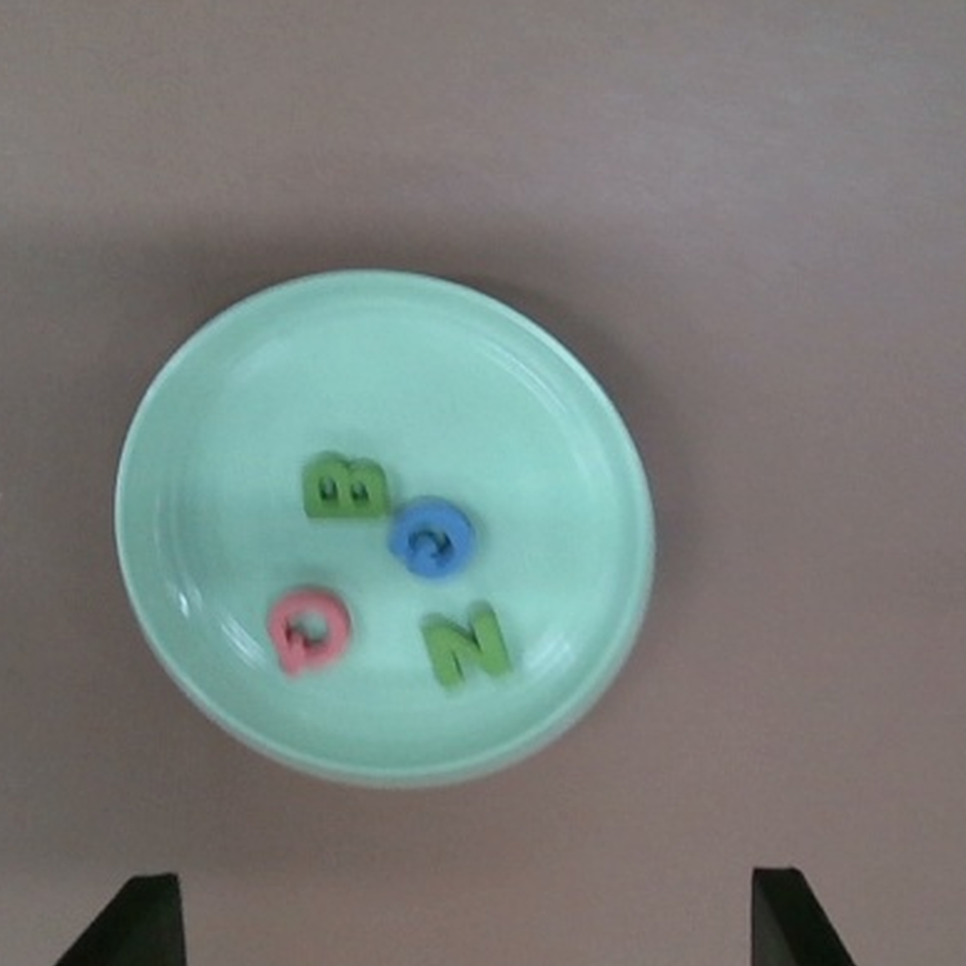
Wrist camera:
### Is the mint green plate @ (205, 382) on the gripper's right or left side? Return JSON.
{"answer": "left"}

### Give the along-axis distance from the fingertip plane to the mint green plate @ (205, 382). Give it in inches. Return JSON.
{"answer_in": 7.6}

